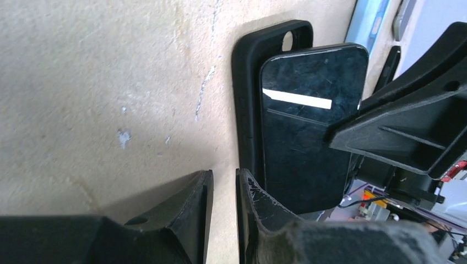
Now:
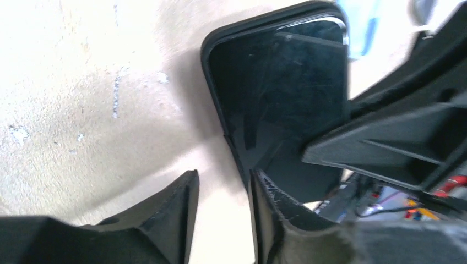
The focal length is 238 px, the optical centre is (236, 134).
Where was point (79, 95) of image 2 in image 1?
[174, 98]
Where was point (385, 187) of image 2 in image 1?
[354, 181]
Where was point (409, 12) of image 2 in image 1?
[389, 29]
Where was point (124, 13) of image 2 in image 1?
[219, 19]
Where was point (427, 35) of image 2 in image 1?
[400, 49]
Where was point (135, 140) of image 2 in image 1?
[206, 142]
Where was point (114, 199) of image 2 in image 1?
hidden
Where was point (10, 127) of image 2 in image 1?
[118, 131]
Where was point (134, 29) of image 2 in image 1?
[223, 36]
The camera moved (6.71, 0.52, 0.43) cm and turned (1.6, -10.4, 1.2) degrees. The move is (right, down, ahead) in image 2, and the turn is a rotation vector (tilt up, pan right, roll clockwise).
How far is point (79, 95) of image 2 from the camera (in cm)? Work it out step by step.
Same point in image 1: (174, 98)
Lens distortion: small
Corrected for the turn = (174, 98) rotated by (-1.6, 10.4, -1.2) degrees = (218, 107)
Shift in x = 218 - 79 = 139 px
Pixels from centre = 218 - 236 = -18 px
Depth = (focal length * move right - pixels from centre * move ahead) / shift = (238 * 6.71 - (-18) * 0.43) / 139 = (1596.98 - (-7.74)) / 139 = 1604.72 / 139 = 11.5 cm
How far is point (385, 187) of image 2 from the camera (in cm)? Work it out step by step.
Same point in image 1: (354, 181)
Lens distortion: small
Corrected for the turn = (354, 181) rotated by (-1.6, 10.4, -1.2) degrees = (416, 191)
Shift in x = 416 - 385 = 31 px
Pixels from centre = 416 - 236 = 180 px
Depth = (focal length * move right - pixels from centre * move ahead) / shift = (238 * 6.71 - 180 * 0.43) / 31 = (1596.98 - 77.4) / 31 = 1519.58 / 31 = 49.0 cm
